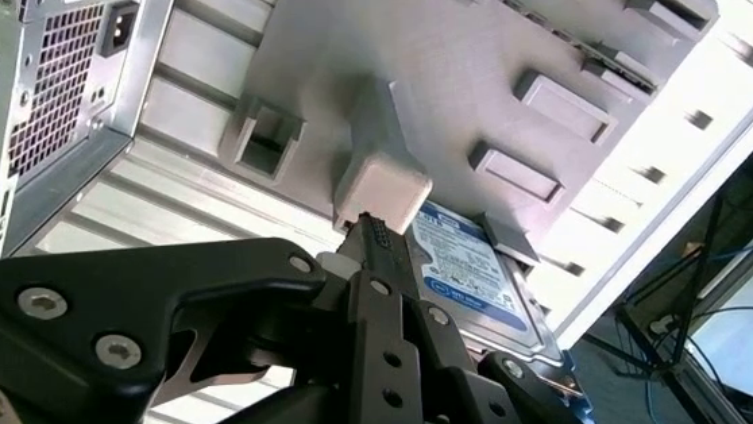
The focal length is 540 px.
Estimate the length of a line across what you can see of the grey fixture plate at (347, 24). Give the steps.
Real span ≈ 21.6 cm
Edges: (260, 45), (586, 180)
Span in pixels = √((586 - 260)² + (180 - 45)²) = 353 px
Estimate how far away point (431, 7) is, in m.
0.286
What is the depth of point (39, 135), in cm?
22.6
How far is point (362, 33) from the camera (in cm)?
29.4
